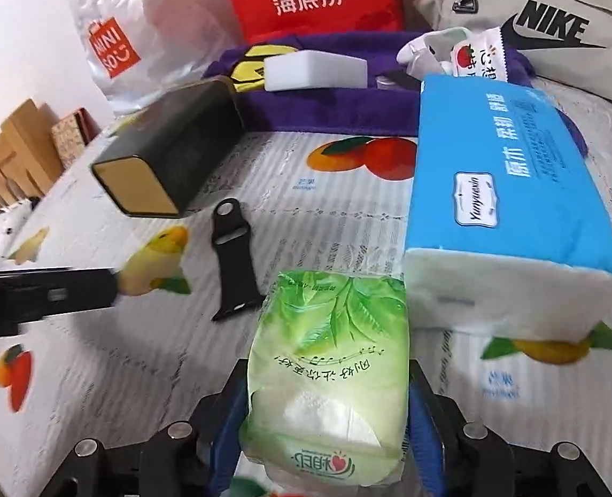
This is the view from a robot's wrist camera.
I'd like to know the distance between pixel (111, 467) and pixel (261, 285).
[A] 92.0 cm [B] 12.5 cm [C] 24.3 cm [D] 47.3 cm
[B]
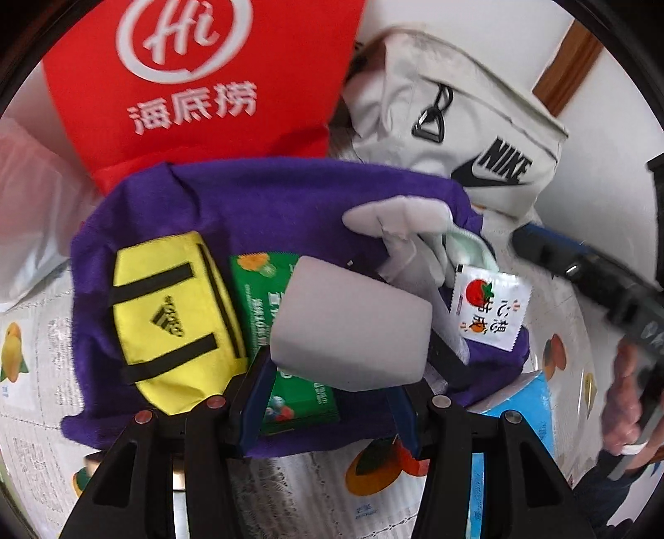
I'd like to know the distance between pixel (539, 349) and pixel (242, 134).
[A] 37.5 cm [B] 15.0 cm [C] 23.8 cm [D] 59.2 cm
[A]
